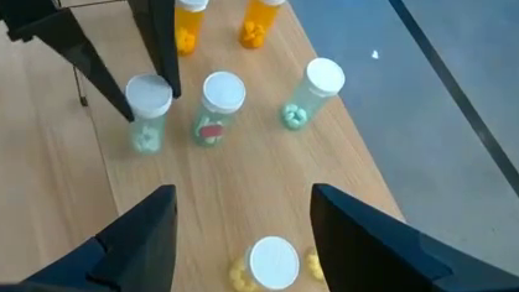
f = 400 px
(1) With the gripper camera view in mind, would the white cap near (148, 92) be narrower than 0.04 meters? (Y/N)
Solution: Y
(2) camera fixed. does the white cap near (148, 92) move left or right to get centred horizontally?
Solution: right
